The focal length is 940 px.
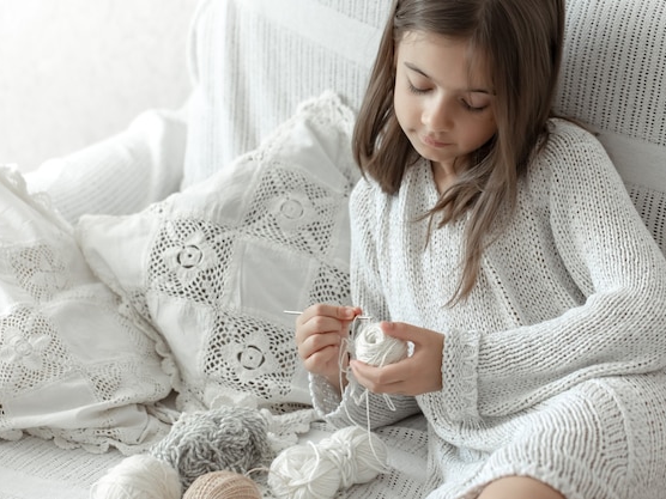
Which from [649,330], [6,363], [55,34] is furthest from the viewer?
[55,34]

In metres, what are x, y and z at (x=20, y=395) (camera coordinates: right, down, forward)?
(-0.44, 0.21, 1.33)

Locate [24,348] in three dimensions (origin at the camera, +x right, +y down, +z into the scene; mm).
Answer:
(-435, 140, 1339)

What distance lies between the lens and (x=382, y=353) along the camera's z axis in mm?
1144

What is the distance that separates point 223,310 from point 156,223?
0.58 ft

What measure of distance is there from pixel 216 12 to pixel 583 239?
0.87m

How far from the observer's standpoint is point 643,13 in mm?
1283

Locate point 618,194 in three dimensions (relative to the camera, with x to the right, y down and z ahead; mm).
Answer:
(361, -70, 1186)

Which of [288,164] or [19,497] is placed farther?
[288,164]

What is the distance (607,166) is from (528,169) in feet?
0.33

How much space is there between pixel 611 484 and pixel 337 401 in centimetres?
49

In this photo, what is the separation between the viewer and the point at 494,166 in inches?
48.1

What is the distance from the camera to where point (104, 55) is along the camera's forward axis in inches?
89.5

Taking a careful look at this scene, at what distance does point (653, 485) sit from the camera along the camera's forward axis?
1.03 metres

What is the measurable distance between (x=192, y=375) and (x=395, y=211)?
0.40 m

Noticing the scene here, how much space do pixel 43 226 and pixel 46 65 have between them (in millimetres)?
985

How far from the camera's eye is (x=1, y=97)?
92.7 inches

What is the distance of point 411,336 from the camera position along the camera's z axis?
1.14 m

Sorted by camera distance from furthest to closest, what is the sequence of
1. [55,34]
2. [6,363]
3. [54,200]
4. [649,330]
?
[55,34] → [54,200] → [6,363] → [649,330]

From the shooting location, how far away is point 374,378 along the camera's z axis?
115 centimetres

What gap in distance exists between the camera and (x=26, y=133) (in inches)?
93.8

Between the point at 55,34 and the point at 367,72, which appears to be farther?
the point at 55,34

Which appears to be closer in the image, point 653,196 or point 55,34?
point 653,196
